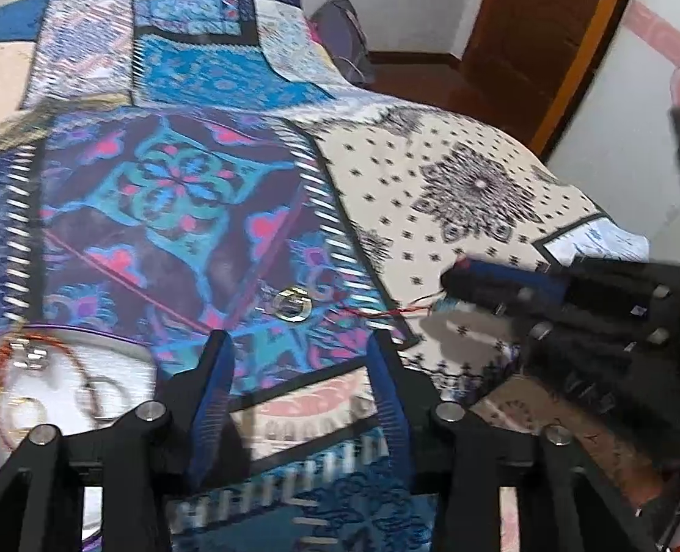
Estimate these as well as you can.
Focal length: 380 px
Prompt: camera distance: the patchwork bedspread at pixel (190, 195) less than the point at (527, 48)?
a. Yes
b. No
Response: a

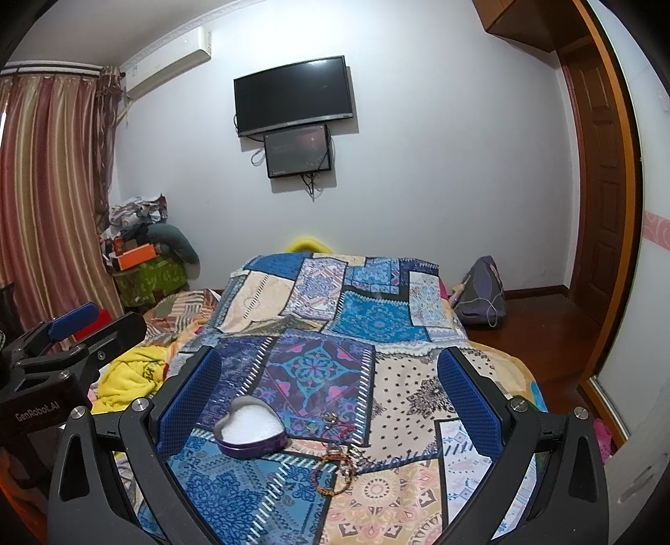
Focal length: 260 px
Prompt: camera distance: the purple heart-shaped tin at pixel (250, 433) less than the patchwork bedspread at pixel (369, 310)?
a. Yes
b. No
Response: a

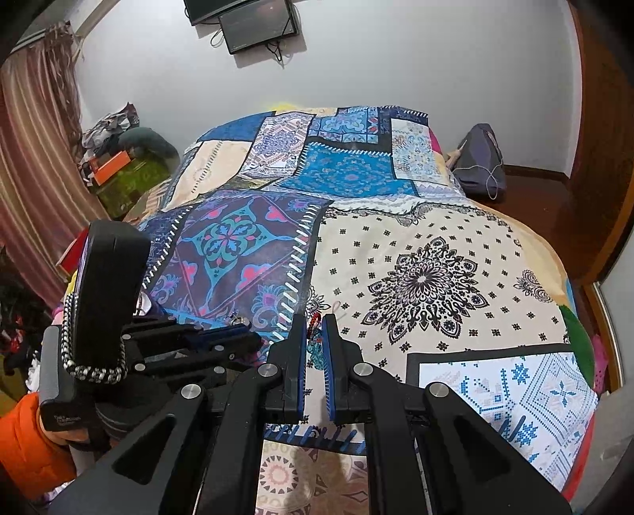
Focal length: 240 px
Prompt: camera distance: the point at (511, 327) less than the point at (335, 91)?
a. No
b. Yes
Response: b

